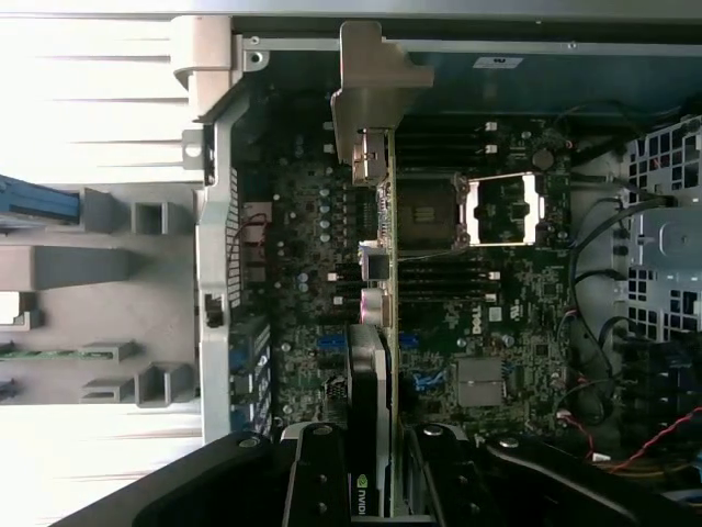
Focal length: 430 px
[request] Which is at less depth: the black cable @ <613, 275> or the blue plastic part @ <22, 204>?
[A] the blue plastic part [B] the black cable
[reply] [A] the blue plastic part
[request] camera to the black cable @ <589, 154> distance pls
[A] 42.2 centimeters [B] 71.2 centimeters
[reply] [A] 42.2 centimeters
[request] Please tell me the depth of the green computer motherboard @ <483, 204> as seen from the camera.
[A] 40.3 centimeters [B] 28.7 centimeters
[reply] [A] 40.3 centimeters
